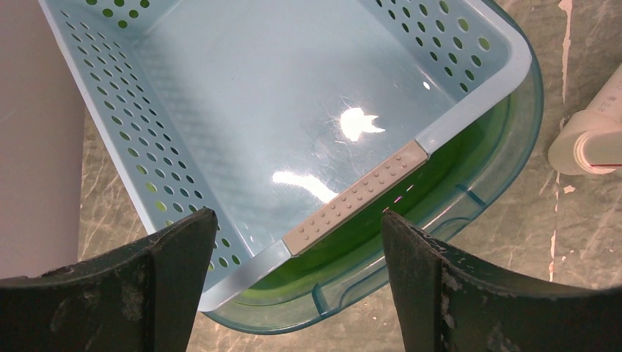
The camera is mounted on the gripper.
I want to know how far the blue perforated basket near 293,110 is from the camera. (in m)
It's about 0.261 m away.
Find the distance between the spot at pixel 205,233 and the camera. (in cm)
The spot at pixel 205,233 sits about 13.4 cm away.
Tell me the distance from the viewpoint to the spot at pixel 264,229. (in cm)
Close to 24.7 cm.
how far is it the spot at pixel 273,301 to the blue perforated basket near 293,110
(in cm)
I get 15.0 cm.
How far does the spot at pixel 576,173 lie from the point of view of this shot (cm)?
Maybe 24.6 cm.
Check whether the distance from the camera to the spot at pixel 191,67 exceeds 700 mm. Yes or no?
No
